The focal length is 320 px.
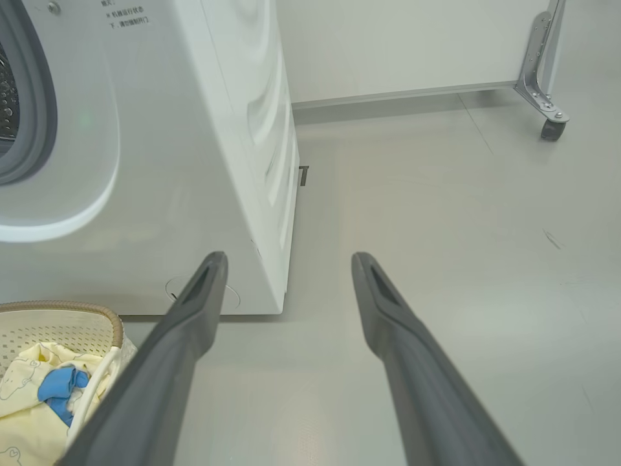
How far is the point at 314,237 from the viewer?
0.585 m

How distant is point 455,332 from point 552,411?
4.93 inches

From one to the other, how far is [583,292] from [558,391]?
0.544ft

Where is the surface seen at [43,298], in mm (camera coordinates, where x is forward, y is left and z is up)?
(420, 398, -96)

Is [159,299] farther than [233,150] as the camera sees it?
Yes

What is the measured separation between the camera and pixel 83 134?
259mm

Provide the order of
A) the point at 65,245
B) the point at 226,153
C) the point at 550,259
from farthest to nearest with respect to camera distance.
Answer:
1. the point at 550,259
2. the point at 65,245
3. the point at 226,153

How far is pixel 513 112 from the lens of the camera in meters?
0.845

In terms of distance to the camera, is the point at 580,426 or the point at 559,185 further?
the point at 559,185

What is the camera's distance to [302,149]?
0.815 metres

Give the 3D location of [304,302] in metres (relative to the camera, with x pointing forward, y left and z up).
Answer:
(0.482, 0.012, -0.107)

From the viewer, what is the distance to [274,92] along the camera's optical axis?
50.1 centimetres

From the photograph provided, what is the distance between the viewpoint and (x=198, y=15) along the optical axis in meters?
0.223

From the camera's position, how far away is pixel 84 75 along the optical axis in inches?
8.87

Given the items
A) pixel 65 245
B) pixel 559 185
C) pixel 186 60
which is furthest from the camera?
pixel 559 185

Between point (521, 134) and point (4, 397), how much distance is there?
1.039 meters

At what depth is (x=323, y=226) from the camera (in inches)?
23.90

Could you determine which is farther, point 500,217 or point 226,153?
point 500,217

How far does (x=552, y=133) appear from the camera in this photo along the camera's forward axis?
2.423 ft

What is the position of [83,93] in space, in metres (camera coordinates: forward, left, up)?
(0.235, 0.176, 0.109)

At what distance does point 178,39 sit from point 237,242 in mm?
185

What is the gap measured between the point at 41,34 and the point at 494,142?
0.808 metres

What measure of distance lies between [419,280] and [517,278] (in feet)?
0.451
